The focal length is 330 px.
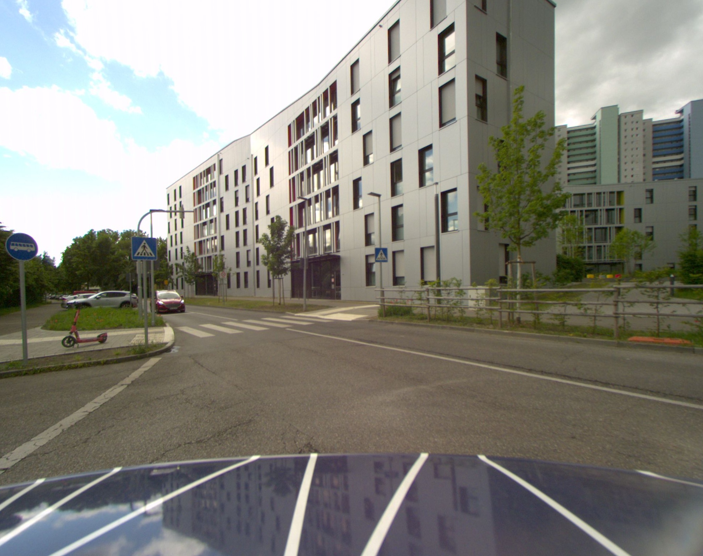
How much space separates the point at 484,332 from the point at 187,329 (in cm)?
1127

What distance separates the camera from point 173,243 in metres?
61.1

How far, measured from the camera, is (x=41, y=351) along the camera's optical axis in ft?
27.0

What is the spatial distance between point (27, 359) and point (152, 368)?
148 inches

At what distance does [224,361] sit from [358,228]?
17921 mm

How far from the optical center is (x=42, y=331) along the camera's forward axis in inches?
470

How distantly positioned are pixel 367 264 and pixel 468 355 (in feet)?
53.5

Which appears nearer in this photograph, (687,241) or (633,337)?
(633,337)

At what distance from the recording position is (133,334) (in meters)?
11.4

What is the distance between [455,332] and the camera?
997 centimetres

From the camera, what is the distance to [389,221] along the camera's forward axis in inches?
844

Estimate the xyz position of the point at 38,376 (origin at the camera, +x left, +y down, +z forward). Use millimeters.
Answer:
(6443, 2002, 5944)

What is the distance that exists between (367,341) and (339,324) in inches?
163

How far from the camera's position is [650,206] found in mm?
55429

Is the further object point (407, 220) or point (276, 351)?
point (407, 220)

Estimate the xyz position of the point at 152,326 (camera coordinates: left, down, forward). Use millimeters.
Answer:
(8687, 2075, 13207)

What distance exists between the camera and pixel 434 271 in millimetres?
19064

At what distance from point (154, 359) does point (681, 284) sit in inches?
889

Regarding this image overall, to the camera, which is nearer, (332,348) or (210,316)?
(332,348)

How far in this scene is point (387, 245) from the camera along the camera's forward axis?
21.6 metres

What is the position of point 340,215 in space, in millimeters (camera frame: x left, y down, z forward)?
(1010, -4815, 25552)

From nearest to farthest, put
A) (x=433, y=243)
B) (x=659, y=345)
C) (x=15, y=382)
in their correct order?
(x=15, y=382)
(x=659, y=345)
(x=433, y=243)

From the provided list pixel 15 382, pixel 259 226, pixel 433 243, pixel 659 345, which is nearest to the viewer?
pixel 15 382
